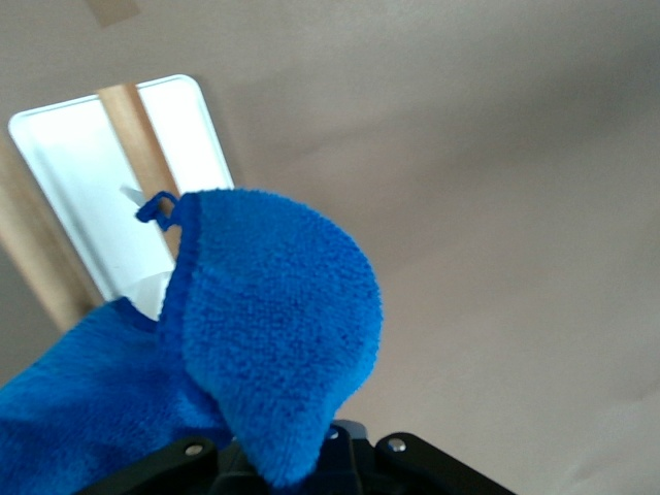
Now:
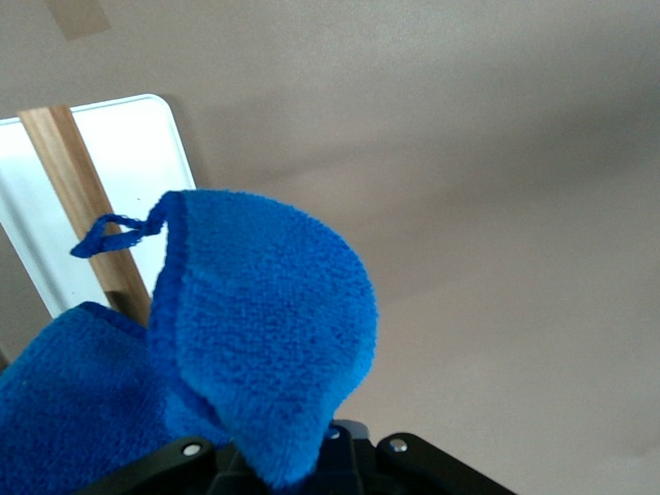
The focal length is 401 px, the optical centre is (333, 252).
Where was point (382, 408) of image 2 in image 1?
[401, 364]
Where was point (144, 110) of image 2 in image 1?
[176, 90]
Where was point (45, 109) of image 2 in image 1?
[120, 86]
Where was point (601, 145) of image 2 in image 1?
[596, 105]
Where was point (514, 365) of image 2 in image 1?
[521, 318]
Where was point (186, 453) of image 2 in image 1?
on the gripper
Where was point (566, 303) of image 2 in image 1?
[567, 257]
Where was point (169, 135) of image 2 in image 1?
[199, 113]
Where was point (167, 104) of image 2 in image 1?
[196, 83]
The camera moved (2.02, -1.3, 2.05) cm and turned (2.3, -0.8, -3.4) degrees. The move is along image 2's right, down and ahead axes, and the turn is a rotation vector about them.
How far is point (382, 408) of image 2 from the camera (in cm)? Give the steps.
In image 1: (401, 364)
Lens distortion: small
Without the rotation = (401, 364) rotated by (-2.3, 0.8, 3.4) degrees = (400, 386)
Disparity in y = 386 - 408 = -22 px
Pixels from centre = 386 - 252 = 134 px
Depth = (focal length × move down - pixels from centre × move ahead) / disparity = (401 × (-1.3) - 134 × 2.05) / (-22) = (-521.3 - 274.7) / (-22) = -796 / (-22) = 36.2 cm
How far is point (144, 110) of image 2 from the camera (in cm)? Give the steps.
In image 1: (176, 90)
Lens distortion: small
Without the rotation = (176, 90) rotated by (-2.3, 0.8, 3.4) degrees = (194, 101)
Disparity in x = 194 - 144 = 50 px
Pixels from centre = 194 - 333 = -139 px
Depth = (focal length × move right - pixels from centre × move ahead) / disparity = (401 × 2.02 - (-139) × 2.05) / 50 = (810.02 - (-284.95)) / 50 = 1094.97 / 50 = 21.9 cm
